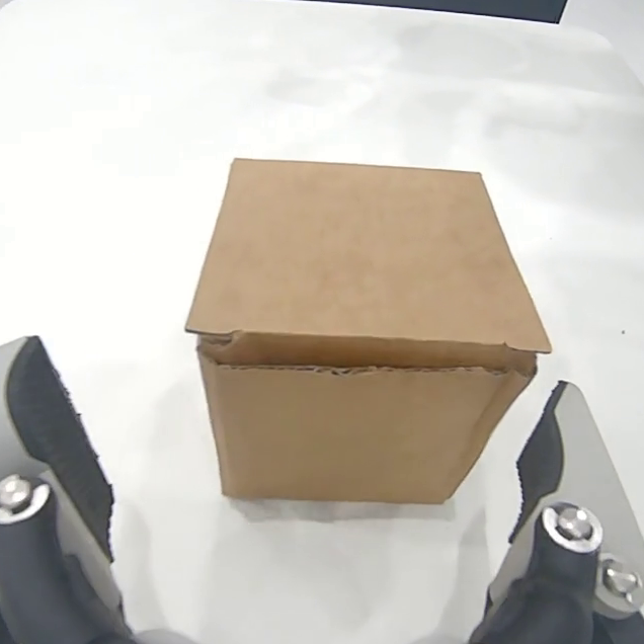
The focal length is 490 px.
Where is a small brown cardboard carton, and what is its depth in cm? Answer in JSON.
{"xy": [364, 335], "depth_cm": 10.1}
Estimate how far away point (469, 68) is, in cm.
39.1
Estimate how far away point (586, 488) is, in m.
0.09
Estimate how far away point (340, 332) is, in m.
0.10
